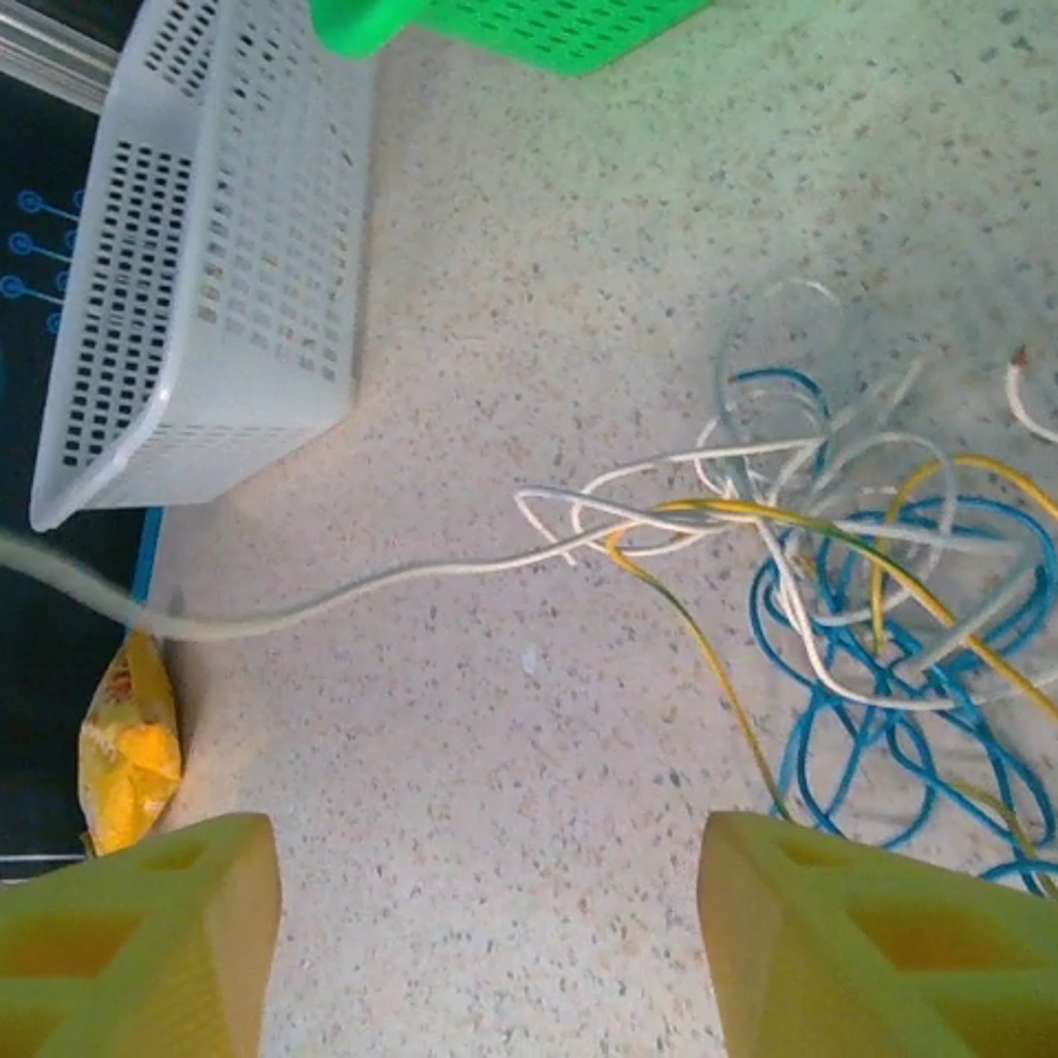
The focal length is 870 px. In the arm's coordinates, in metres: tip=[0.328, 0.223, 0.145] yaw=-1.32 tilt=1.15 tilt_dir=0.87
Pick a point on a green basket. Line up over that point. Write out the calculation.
Green basket: at (552, 34)
Going straight down, the gripper lands at: (1021, 862)
Error right in the picture ≈ -0.071 m
Error up in the picture ≈ 0.266 m
Picture right, in the arm's axes = (cos(yaw), sin(yaw)) = (cos(-1.32), sin(-1.32)) = (0.248, -0.969)
Picture up, in the arm's axes = (-sin(yaw), cos(yaw)) = (0.969, 0.248)
Move = error right × picture right + error up × picture up = -0.071 × (0.248, -0.969) + 0.266 × (0.969, 0.248) = (0.240, 0.135) m
Target = tip + move = (0.328, 0.223) + (0.240, 0.135) = (0.568, 0.358) m
Length of the move = √(0.240² + 0.135²) = 0.275 m
Lined up before moving (within 0.02 m)? 0.275 ≥ 0.02, so no
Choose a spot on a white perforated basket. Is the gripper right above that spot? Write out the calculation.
White perforated basket: at (203, 347)
Going straight down, the gripper lands at: (1021, 862)
Error right in the picture ≈ -0.228 m
Error up in the picture ≈ 0.202 m
Picture right, in the arm's axes = (cos(yaw), sin(yaw)) = (cos(-1.32), sin(-1.32)) = (0.248, -0.969)
Picture up, in the arm's axes = (-sin(yaw), cos(yaw)) = (0.969, 0.248)
Move = error right × picture right + error up × picture up = -0.228 × (0.248, -0.969) + 0.202 × (0.969, 0.248) = (0.139, 0.271) m
Target = tip + move = (0.328, 0.223) + (0.139, 0.271) = (0.467, 0.494) m
Length of the move = √(0.139² + 0.271²) = 0.305 m
Lined up (within 0.02 m)? 0.305 ≥ 0.02, so no
